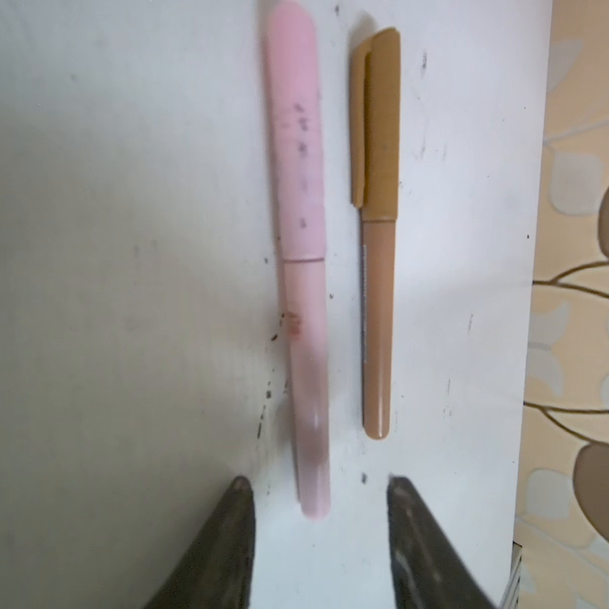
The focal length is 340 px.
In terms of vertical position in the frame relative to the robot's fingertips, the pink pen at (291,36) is further up.
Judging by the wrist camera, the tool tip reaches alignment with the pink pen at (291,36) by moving up.
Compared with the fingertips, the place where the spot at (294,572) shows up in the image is lower.
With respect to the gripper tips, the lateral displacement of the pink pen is 0.7 cm to the left.
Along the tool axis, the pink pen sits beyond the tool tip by 4.5 cm.
